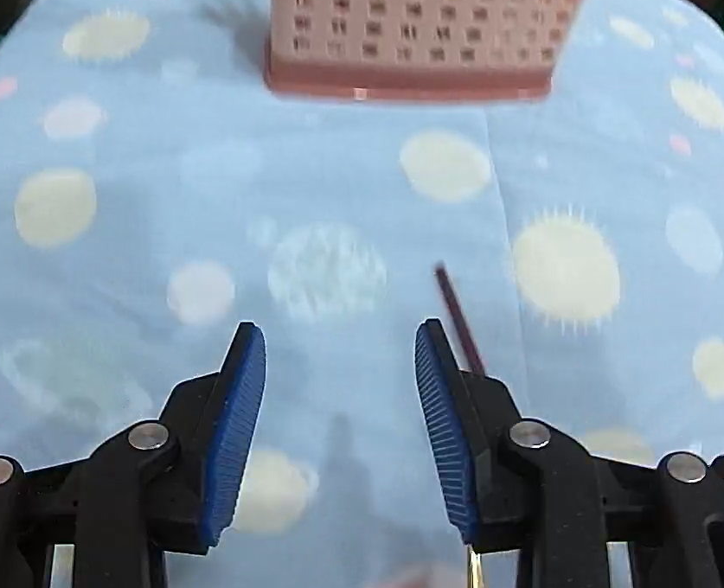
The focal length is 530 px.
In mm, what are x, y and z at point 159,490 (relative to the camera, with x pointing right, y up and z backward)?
(-30, -31, -74)

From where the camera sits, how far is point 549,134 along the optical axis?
11.59 inches

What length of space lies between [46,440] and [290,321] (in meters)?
0.114

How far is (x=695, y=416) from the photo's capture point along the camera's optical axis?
222 mm

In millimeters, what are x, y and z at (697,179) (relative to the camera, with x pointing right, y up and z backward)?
(225, 65, -298)

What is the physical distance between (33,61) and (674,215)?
41.4 centimetres

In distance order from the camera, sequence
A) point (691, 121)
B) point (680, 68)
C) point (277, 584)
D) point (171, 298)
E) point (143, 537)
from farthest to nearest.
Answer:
point (680, 68)
point (691, 121)
point (171, 298)
point (277, 584)
point (143, 537)

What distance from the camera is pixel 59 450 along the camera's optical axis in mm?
178

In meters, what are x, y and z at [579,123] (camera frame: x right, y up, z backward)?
(0.139, 0.103, -0.304)

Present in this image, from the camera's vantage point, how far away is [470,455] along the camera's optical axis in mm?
82

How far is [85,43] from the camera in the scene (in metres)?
0.284

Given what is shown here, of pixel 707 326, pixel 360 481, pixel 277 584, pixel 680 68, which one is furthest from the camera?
pixel 680 68

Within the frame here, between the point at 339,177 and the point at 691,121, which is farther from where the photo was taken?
the point at 691,121

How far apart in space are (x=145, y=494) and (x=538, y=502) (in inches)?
2.23

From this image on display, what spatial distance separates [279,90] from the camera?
0.282 meters

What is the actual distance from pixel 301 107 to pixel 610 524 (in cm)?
26.0

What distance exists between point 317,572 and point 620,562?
0.405 ft

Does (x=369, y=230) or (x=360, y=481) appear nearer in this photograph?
(x=360, y=481)

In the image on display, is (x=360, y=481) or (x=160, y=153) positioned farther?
(x=160, y=153)

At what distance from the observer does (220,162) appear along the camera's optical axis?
0.253 meters

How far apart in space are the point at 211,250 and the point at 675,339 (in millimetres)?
232

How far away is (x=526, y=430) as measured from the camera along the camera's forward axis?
8.3 cm

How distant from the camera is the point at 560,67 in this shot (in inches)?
13.04
